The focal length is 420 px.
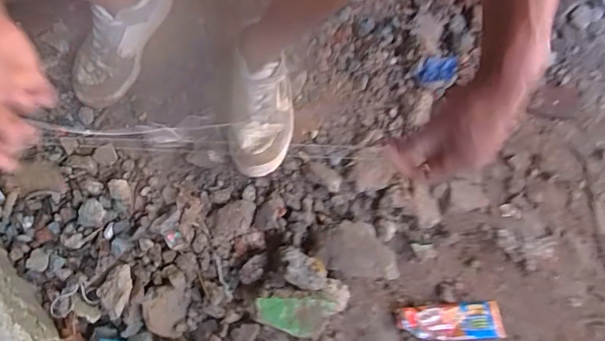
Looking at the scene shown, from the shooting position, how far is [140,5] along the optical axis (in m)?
0.69

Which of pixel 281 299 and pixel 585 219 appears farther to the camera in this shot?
pixel 585 219

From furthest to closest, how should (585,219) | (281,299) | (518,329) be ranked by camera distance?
(585,219)
(518,329)
(281,299)

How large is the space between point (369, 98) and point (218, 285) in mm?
409

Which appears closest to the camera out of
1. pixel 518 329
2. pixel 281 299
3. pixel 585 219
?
pixel 281 299

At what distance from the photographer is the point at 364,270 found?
68.1 cm

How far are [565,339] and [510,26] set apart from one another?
23.78 inches

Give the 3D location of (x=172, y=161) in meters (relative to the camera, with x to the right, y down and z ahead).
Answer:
(-0.221, -0.016, 0.707)

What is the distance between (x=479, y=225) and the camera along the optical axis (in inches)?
29.73

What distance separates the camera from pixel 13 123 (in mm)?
389

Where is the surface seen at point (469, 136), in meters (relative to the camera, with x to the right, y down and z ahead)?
(0.140, -0.029, 0.362)

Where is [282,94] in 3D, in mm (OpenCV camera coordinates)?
(-35, -128, 699)

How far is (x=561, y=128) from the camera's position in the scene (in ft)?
2.68

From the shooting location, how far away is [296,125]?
0.73 m

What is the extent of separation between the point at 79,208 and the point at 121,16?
315mm

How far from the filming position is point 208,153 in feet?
2.27

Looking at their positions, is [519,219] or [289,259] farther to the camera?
[519,219]

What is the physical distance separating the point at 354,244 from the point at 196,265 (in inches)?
9.78

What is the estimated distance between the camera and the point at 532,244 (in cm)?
74.1

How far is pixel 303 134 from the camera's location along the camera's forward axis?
73.4cm

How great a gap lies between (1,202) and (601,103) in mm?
1060

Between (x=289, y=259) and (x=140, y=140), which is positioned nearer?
(x=289, y=259)

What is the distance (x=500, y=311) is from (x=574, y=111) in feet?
1.32
